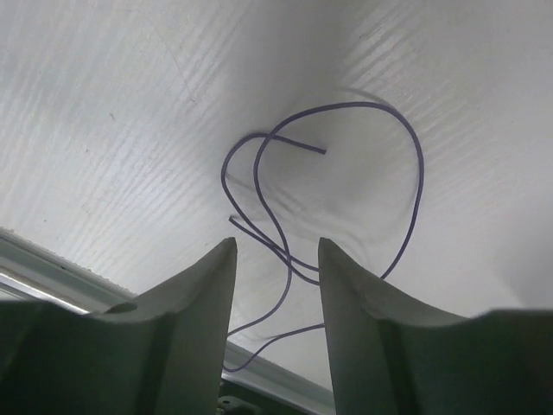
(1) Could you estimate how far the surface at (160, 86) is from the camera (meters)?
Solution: 0.130 m
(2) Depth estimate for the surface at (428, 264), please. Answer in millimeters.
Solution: 193 mm
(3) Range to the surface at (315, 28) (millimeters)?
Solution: 118 mm
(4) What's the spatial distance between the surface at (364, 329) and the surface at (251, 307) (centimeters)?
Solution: 15.9 cm
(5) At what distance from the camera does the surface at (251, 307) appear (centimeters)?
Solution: 22.1 cm
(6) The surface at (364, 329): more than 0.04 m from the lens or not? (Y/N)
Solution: Y
